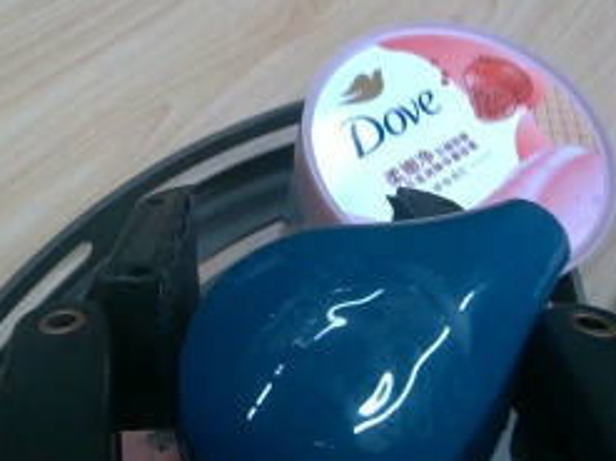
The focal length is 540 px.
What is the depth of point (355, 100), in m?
0.169
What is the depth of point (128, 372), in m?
0.078
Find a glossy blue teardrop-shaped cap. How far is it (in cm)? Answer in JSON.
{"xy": [355, 335], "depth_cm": 7.2}
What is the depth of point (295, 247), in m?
0.082
